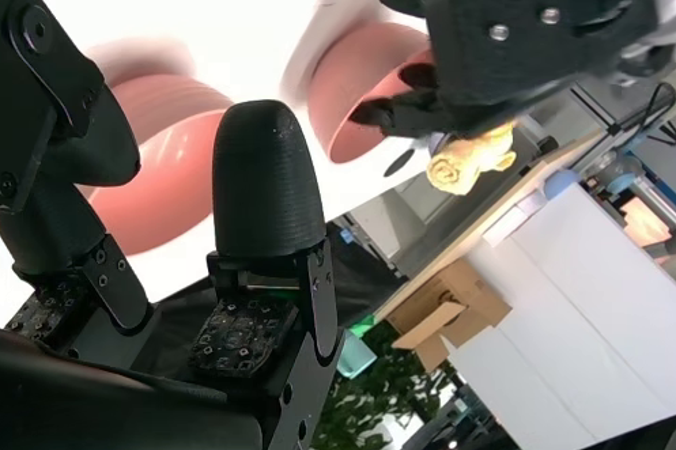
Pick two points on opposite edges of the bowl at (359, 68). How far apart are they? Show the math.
Physical size ≈ 10.2 cm
Edge pixels: (323, 147), (397, 25)
Apparent size = sqrt((397 - 323)^2 + (147 - 25)^2) = 143 px
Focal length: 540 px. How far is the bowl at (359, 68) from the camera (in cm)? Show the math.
Distance from the camera = focal length * physical size / apparent size = 540 * 10.2 / 143 = 38.5 cm
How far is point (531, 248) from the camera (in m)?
2.05
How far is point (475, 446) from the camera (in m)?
4.53
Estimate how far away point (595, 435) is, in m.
2.16
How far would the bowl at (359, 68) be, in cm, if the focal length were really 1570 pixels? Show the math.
Distance from the camera = focal length * physical size / apparent size = 1570 * 10.2 / 143 = 112.0 cm
